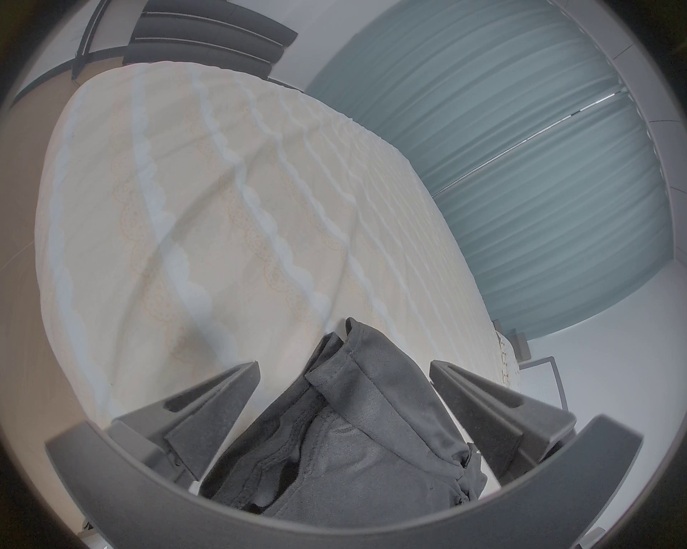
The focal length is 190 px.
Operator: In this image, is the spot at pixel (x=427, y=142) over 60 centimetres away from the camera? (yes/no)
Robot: yes
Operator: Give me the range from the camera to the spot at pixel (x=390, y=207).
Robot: The z-distance from the camera to the spot at pixel (x=390, y=207) is 39.2 centimetres.
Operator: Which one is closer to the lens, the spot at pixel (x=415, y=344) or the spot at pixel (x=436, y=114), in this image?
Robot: In the depth comparison of the spot at pixel (x=415, y=344) and the spot at pixel (x=436, y=114), the closer one is the spot at pixel (x=415, y=344).
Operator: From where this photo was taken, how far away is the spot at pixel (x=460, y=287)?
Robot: From the viewpoint of this photo, the spot at pixel (x=460, y=287) is 62.5 centimetres away.
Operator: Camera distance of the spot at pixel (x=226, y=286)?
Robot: As far as I can tell, the spot at pixel (x=226, y=286) is 11.0 centimetres from the camera.
